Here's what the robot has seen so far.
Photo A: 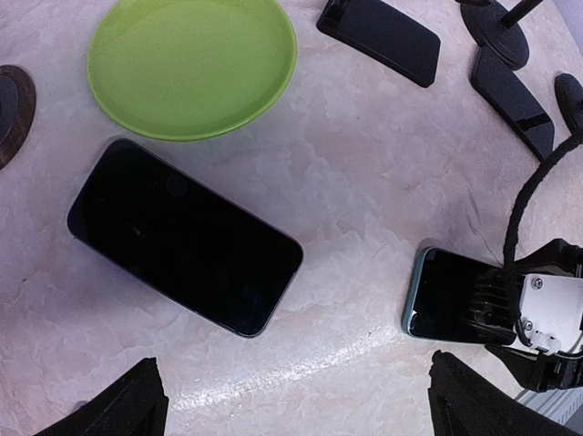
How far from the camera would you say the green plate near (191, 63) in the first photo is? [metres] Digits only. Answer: 0.202
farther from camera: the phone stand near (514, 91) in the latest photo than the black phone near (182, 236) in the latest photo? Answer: yes
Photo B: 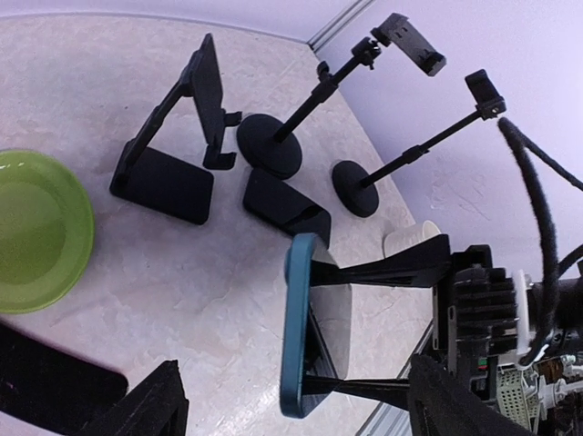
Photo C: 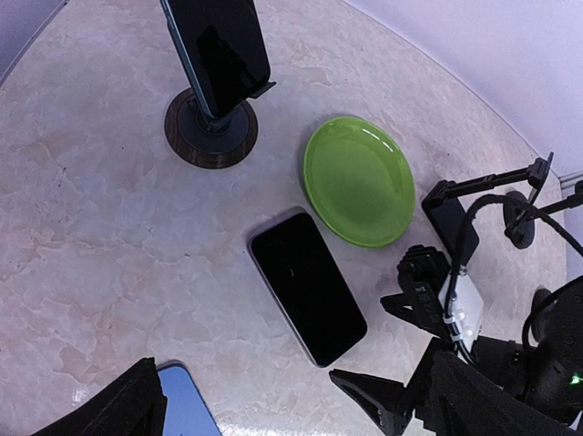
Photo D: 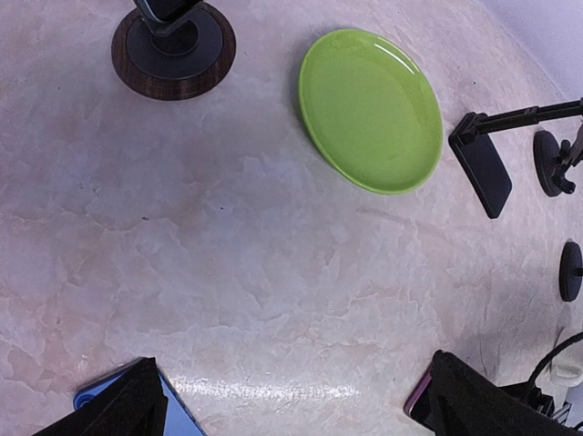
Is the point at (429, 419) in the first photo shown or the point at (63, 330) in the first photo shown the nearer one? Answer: point at (63, 330) in the first photo shown
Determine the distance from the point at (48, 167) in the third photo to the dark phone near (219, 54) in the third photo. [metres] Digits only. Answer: 0.185
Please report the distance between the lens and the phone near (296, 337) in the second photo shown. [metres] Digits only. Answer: 0.105
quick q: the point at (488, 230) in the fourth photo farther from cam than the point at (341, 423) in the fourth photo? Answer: yes
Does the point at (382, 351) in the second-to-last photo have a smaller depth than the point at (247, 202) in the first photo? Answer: no
